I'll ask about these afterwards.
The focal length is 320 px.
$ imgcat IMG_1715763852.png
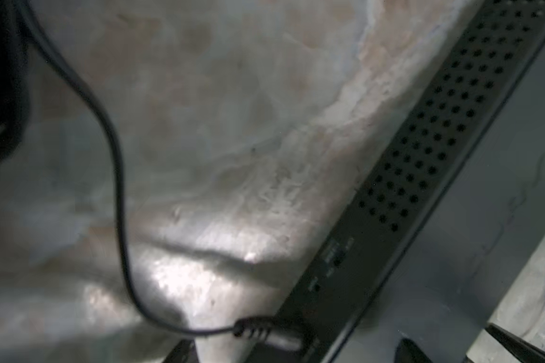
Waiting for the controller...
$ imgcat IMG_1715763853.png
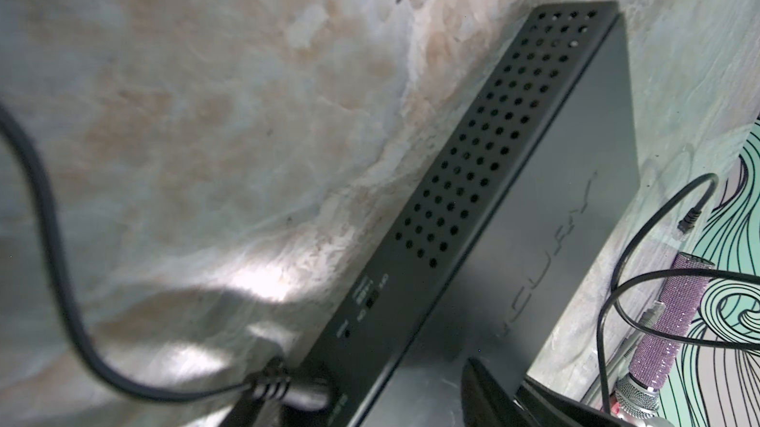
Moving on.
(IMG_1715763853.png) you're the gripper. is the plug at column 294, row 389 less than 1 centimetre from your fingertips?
No.
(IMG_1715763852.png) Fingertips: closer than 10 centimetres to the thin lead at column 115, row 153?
Yes.
